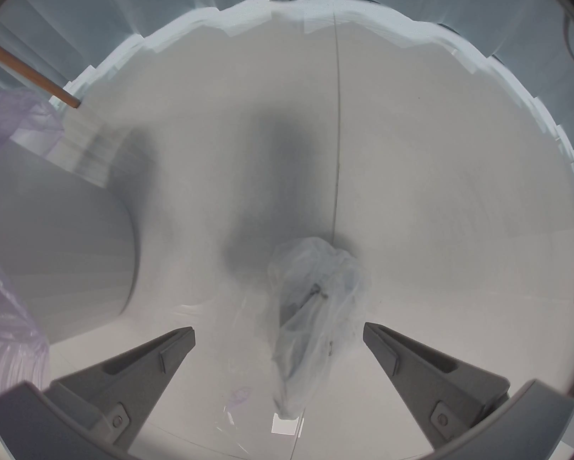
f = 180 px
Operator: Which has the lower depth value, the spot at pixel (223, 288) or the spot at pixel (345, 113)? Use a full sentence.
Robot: In the comparison between the spot at pixel (223, 288) and the spot at pixel (345, 113), the closer to the camera is the spot at pixel (223, 288).
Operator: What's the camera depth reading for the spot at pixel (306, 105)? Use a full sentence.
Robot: From the lens, the spot at pixel (306, 105) is about 19.4 cm away.
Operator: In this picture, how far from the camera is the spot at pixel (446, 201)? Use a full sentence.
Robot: The image puts the spot at pixel (446, 201) at a depth of 17.2 cm.
